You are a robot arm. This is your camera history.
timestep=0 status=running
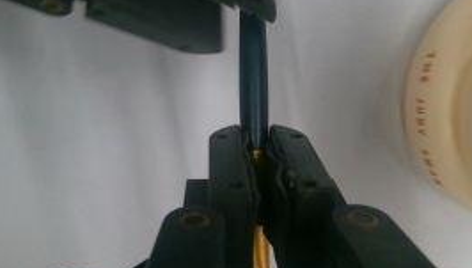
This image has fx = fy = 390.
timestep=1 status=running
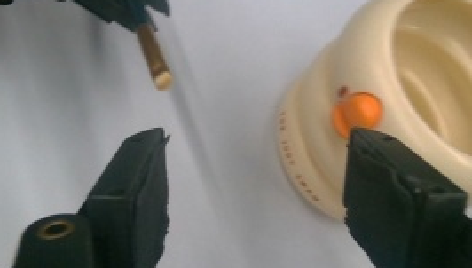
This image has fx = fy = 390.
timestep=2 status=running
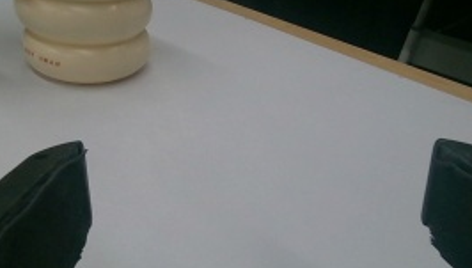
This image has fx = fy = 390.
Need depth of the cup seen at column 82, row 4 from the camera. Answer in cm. 26.4 cm
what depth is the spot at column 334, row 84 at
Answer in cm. 37.3 cm
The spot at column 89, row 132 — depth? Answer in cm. 25.3 cm
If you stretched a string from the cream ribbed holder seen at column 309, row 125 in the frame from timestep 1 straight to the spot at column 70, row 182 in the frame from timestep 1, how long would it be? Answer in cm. 12.5 cm
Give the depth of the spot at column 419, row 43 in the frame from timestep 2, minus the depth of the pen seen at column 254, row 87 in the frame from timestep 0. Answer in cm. 154.3 cm
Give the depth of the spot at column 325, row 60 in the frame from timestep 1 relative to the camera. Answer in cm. 19.2 cm
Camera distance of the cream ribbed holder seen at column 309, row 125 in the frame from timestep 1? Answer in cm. 19.0 cm
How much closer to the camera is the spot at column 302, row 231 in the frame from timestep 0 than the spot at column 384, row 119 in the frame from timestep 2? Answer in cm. 25.8 cm
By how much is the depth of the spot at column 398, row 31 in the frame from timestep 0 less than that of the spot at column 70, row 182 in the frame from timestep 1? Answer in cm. 3.2 cm
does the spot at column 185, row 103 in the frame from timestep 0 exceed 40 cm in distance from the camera No
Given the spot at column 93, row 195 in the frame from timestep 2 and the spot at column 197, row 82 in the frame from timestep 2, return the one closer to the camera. The spot at column 93, row 195 in the frame from timestep 2
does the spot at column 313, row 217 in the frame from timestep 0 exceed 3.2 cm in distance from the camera Yes
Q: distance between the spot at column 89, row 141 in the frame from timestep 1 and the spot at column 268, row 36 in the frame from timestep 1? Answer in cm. 13.5 cm
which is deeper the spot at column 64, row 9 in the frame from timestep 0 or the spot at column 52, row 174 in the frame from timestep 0 The spot at column 52, row 174 in the frame from timestep 0
